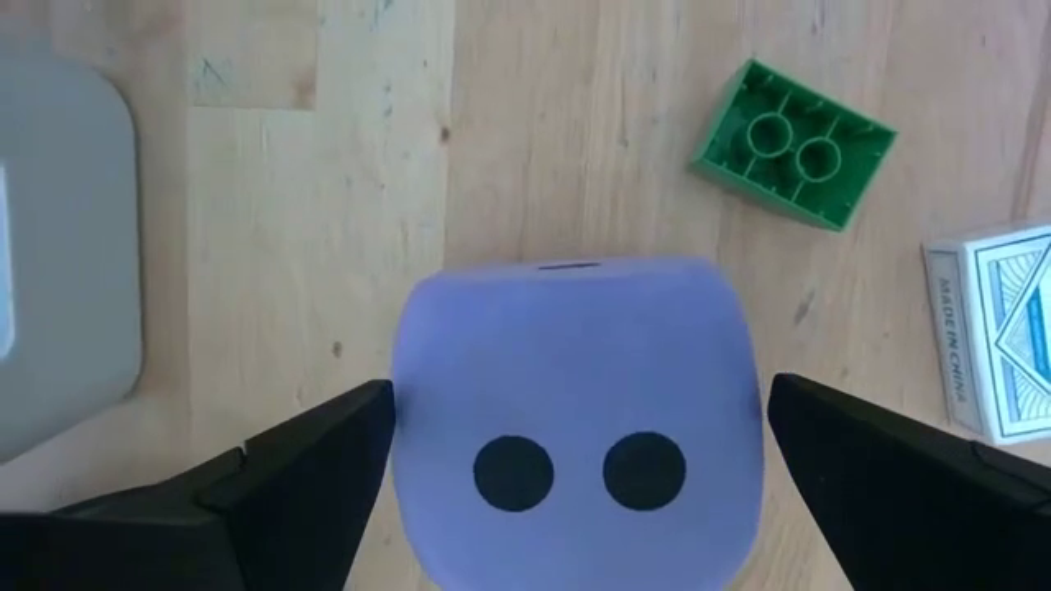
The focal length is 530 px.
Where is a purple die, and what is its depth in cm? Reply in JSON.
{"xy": [578, 417], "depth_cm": 10.8}
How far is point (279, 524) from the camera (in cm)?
6.9
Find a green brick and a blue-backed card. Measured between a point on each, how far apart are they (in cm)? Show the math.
Green brick: at (795, 146), depth ≈ 15.7 cm
Blue-backed card: at (994, 329), depth ≈ 16.0 cm
Gap across the image ≈ 8.3 cm
Depth gap = 16.0 - 15.7 = 0.3 cm
Total distance = √(gap across the image² + depth gap²) = √(8.3² + 0.3²) = 8.3 cm
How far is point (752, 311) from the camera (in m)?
0.182
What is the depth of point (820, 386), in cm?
9.7
